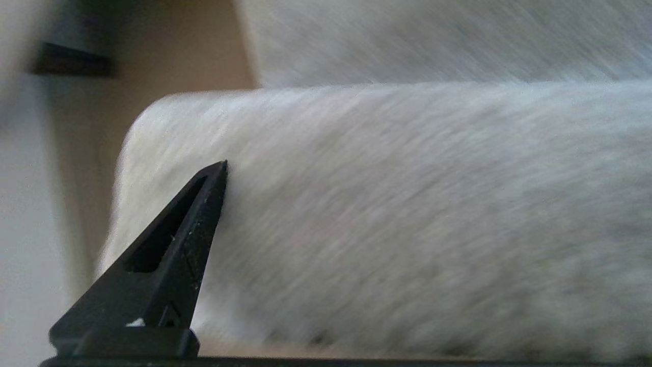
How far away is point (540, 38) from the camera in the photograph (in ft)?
0.58

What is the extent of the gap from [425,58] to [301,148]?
14.3cm

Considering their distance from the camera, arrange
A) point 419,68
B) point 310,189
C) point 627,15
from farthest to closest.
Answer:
1. point 419,68
2. point 627,15
3. point 310,189

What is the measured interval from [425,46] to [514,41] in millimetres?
52

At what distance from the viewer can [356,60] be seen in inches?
9.62

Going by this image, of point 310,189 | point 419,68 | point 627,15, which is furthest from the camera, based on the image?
point 419,68

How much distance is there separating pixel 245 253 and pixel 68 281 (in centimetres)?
52.9

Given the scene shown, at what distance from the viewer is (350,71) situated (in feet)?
0.81

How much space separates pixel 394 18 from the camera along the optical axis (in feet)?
0.74

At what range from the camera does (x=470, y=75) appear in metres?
0.20

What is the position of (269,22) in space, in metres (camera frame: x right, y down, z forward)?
(-0.052, -0.144, 0.289)

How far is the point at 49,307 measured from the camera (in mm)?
461

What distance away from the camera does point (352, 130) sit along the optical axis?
0.361ft

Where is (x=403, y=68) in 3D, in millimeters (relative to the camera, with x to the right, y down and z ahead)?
(51, -79, 223)

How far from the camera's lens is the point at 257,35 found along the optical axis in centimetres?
29.8

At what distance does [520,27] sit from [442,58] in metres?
0.04

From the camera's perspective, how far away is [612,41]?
158 mm

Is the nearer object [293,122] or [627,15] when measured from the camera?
[293,122]

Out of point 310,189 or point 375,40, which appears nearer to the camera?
point 310,189

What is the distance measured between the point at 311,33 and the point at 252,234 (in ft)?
0.69

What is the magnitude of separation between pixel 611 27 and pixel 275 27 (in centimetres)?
23.2

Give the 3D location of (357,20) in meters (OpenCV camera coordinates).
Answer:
(0.021, -0.122, 0.241)
